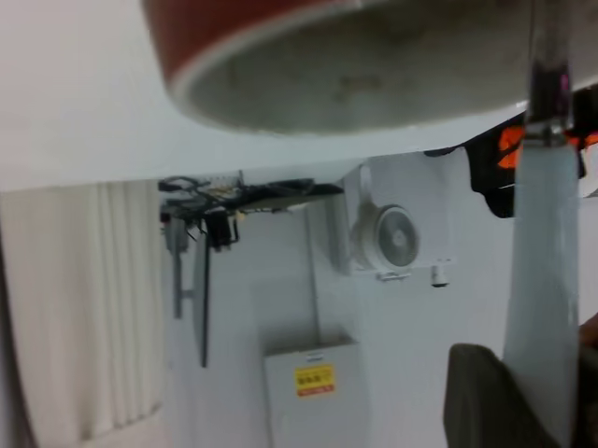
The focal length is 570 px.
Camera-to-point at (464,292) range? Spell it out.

Three hundred sixty-eight centimetres.

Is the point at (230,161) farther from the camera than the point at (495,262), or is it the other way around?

The point at (495,262).

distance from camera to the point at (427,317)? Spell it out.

Three hundred sixty-six centimetres.

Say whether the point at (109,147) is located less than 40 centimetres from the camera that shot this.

No.

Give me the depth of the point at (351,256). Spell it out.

Three hundred twenty-seven centimetres.

